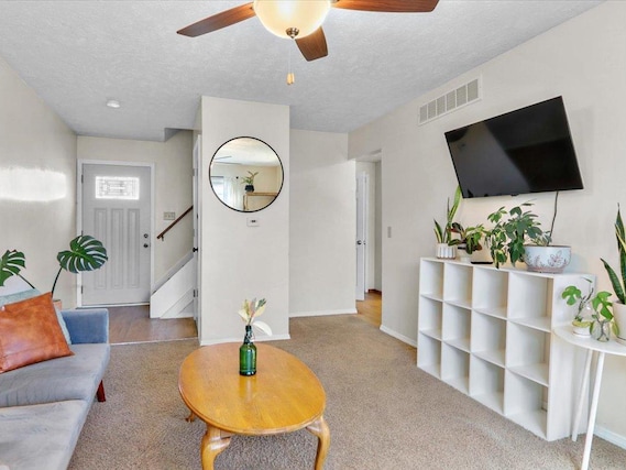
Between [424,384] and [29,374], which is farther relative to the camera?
[424,384]

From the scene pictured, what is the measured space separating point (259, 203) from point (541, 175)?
2.43 metres

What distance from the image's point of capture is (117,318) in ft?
15.1

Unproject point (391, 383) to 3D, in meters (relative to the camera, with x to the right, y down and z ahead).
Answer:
(0.58, 1.11, 2.79)

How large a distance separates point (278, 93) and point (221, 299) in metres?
2.07

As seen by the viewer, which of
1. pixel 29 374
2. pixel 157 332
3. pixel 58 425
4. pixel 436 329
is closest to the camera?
pixel 58 425

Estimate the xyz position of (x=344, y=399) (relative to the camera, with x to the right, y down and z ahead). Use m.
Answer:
(0.21, 1.11, 2.51)

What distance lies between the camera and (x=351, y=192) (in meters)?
5.02

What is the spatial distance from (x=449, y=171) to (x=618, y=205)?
134 centimetres

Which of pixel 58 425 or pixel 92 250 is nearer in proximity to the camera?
pixel 58 425

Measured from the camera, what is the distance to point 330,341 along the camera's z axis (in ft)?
12.4

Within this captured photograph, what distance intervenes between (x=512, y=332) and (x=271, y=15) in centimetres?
222

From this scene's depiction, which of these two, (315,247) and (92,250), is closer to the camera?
(92,250)

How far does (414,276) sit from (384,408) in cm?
164

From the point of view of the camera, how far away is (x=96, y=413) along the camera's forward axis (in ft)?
7.31

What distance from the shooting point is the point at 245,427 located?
138 centimetres

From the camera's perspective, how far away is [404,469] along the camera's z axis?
70.4 inches

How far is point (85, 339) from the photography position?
93.8 inches

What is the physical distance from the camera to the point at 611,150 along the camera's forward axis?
84.1 inches

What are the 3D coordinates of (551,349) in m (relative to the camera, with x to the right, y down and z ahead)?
(1.32, 0.63, 2.10)

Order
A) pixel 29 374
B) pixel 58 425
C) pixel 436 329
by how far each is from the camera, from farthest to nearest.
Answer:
pixel 436 329, pixel 29 374, pixel 58 425

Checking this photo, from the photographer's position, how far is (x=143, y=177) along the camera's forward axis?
17.8 feet

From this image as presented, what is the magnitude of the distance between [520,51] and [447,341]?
84.4 inches
